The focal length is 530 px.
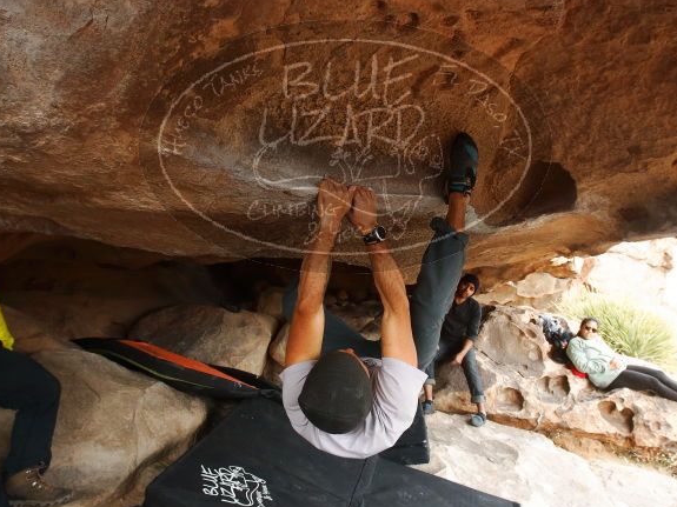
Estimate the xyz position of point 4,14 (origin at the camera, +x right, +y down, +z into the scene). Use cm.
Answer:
(-80, -57, 130)

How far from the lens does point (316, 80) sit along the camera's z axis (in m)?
1.75

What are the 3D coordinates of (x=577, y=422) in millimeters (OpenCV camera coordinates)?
(2133, 1514, 4649)

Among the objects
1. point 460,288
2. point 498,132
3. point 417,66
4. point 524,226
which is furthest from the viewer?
point 460,288

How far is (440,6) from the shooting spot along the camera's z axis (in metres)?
1.42

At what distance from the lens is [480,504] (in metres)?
3.17

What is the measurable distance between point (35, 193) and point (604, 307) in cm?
853

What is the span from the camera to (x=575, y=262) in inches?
275

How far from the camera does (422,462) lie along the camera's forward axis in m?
3.53

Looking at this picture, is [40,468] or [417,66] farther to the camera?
[40,468]

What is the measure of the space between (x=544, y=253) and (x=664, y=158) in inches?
84.5

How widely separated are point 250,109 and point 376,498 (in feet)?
7.58

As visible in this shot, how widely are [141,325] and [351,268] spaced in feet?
6.61

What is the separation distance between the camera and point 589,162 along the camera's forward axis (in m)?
2.48

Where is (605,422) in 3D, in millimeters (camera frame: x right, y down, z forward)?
(2417, 1534, 4707)

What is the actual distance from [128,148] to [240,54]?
0.55 meters

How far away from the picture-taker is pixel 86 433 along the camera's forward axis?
2.80 metres

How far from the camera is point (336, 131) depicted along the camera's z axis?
6.37 ft

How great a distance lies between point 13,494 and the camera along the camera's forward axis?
2.39 metres

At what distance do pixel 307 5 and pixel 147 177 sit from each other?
95cm

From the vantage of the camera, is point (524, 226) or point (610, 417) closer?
point (524, 226)

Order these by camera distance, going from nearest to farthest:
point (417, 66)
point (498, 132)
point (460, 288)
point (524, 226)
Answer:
point (417, 66) < point (498, 132) < point (524, 226) < point (460, 288)

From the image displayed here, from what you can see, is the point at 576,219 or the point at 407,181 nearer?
the point at 407,181
